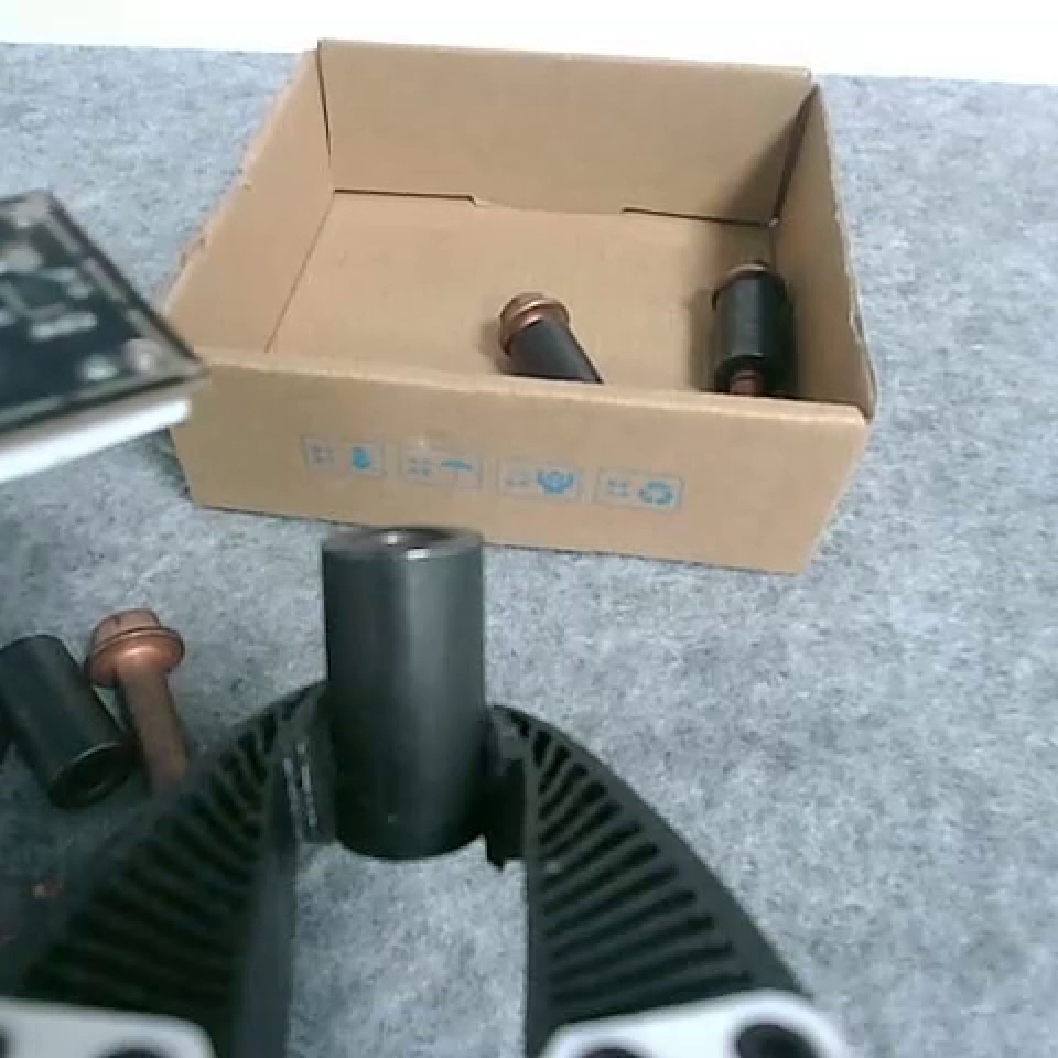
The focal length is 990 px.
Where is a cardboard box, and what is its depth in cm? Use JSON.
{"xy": [424, 186], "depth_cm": 33.3}
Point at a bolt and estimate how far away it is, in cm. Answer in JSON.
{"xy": [135, 651], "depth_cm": 20.8}
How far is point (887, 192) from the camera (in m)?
0.342
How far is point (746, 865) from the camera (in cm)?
18.9
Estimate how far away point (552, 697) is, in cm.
21.3
